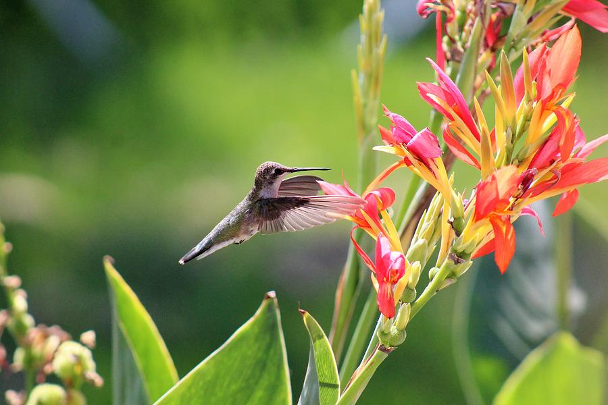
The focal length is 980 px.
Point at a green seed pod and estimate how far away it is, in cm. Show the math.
Position in the image: (72, 362)
Endpoints: (74, 385), (75, 341)
Size in pixels = sqrt((75 - 74)**2 + (385 - 341)**2) = 44 px
Actual size ~ 2.3 cm
Distance = focal length * actual size / size in pixels = 980 * 2.3 / 44 = 51.2 cm
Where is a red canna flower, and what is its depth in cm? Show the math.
Position in the image: (413, 152)
Endpoints: (383, 106), (449, 187)
Size in pixels = sqrt((449 - 383)**2 + (187 - 106)**2) = 104 px
Actual size ~ 4.8 cm
Distance = focal length * actual size / size in pixels = 980 * 4.8 / 104 = 45.2 cm
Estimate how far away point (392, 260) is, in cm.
43.1
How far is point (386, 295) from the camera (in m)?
0.434
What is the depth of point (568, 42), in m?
0.443
